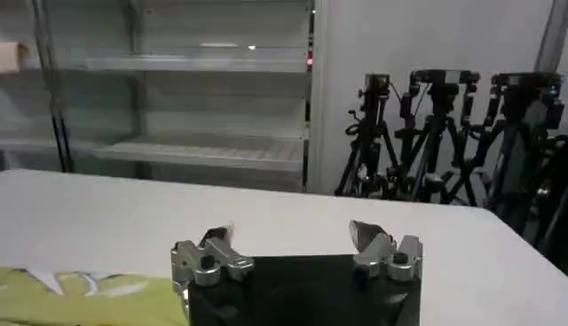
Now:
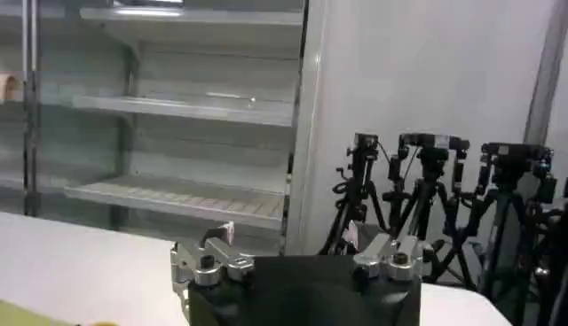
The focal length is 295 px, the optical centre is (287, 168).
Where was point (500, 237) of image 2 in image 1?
[505, 166]
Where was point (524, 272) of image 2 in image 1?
[527, 194]
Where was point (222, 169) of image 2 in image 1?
[236, 120]
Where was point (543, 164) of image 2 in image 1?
[552, 91]
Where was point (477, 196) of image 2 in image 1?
[485, 127]
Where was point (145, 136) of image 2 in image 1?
[158, 94]
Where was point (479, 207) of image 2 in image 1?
[487, 138]
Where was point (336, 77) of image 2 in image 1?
[343, 16]
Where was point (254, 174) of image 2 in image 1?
[268, 122]
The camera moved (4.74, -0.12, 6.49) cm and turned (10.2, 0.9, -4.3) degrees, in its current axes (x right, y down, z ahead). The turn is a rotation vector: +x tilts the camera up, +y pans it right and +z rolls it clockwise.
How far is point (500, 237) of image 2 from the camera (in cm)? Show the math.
Same point in image 1: (505, 166)
Lens distortion: small
With the camera's turn undone = (505, 166) rotated by (-10.2, -0.9, 4.3) degrees = (500, 235)
Shift in y = 235 - 237 = -2 px, too small to triangulate
Estimated depth ~ 101.3 cm
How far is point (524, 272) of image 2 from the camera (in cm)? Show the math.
Same point in image 1: (527, 194)
Lens distortion: small
With the camera's turn undone = (527, 194) rotated by (-10.2, -0.9, 4.3) degrees = (524, 266)
Shift in y = 266 - 272 = -6 px, too small to triangulate
Estimated depth ~ 95.1 cm
